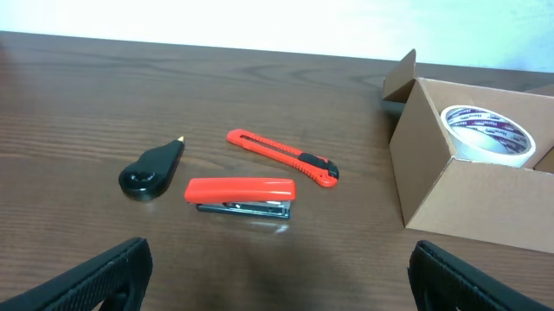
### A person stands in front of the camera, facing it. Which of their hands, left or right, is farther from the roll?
right

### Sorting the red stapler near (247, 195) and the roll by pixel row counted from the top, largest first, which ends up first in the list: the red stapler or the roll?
the red stapler

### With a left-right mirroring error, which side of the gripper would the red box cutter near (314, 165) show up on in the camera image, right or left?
left

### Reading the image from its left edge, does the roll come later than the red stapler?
yes

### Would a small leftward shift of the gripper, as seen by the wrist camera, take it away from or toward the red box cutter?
away from

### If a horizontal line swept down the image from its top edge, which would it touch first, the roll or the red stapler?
the roll

